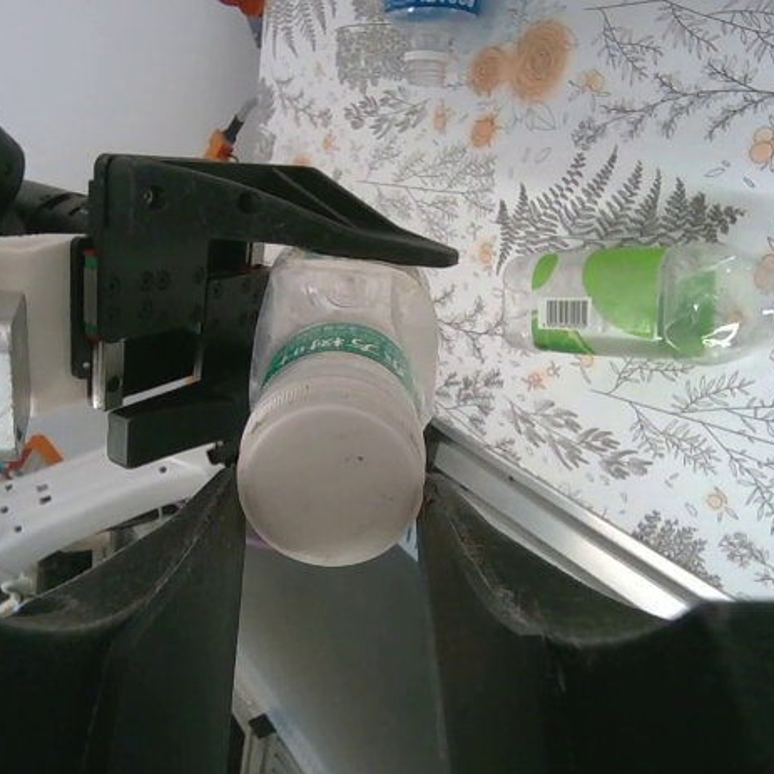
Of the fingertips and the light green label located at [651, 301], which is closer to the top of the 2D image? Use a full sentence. The light green label located at [651, 301] is nearer the top of the 2D image than the fingertips.
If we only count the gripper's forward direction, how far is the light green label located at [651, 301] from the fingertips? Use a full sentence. Depth-wise, along the approach, the light green label located at [651, 301] lies in front of the fingers by 15.1 centimetres.
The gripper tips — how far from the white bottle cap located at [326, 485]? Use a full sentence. The white bottle cap located at [326, 485] sits 1.4 centimetres from the gripper's fingertips.
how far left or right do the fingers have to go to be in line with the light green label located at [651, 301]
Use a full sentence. Measured left/right from the fingertips, the light green label located at [651, 301] sits 14.5 centimetres to the right.
